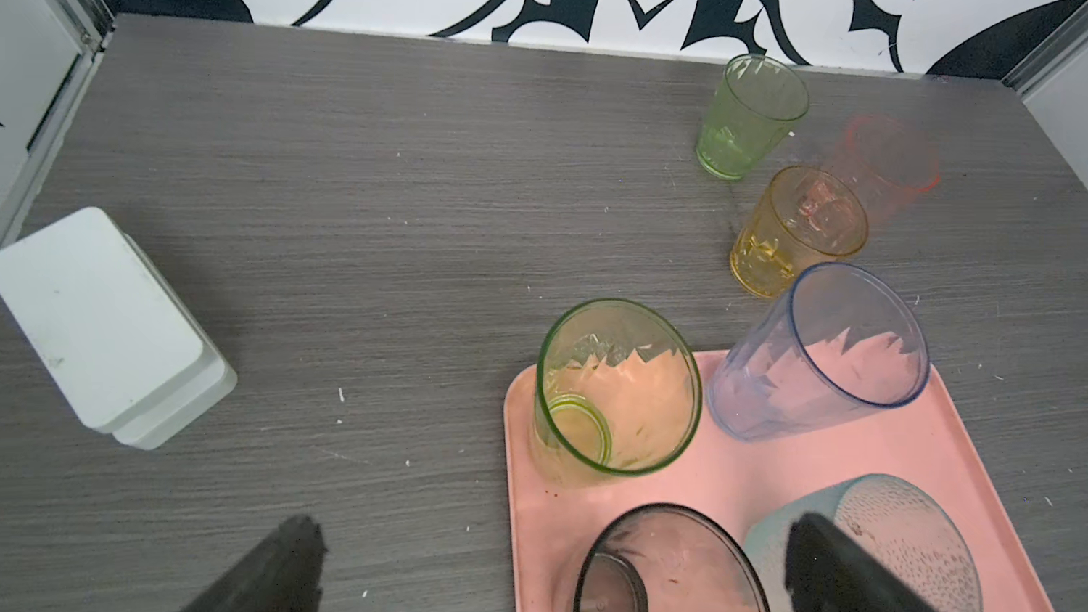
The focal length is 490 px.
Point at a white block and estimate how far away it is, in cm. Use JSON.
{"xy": [138, 369], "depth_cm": 28.6}
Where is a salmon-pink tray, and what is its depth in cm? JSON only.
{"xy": [729, 478], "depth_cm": 36.7}
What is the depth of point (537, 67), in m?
0.550
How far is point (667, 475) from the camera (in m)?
0.360
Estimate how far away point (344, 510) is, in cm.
31.8
